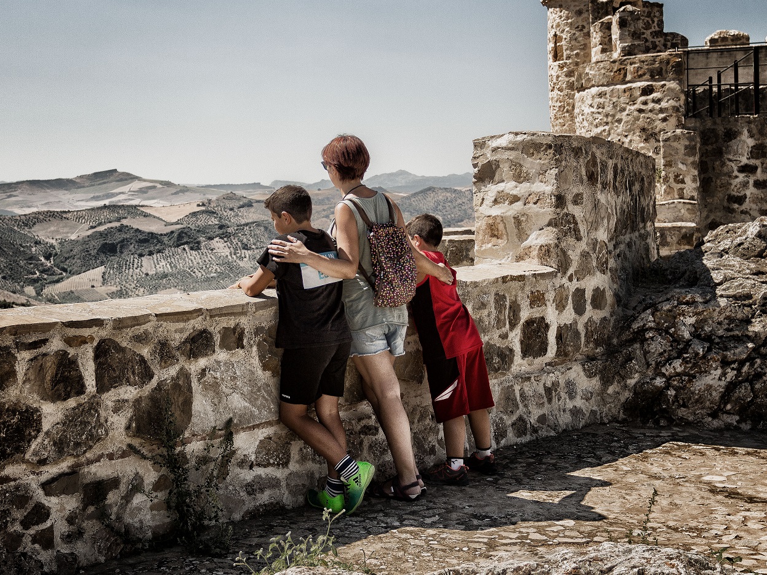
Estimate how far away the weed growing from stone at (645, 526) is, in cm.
304.9
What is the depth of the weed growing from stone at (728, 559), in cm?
270.3
